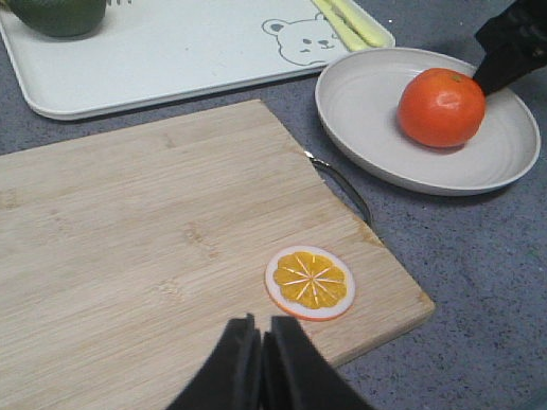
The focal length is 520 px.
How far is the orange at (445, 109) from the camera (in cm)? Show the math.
Physical size ≈ 6.8 cm
Endpoints: (402, 92), (479, 123)
Apparent size = √((479 - 402)² + (123 - 92)²) = 83 px
Distance = focal length · physical size / apparent size = 520 · 6.8 / 83 = 42.6 cm
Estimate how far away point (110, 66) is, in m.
0.483
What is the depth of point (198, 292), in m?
0.320
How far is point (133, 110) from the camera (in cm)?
45.1
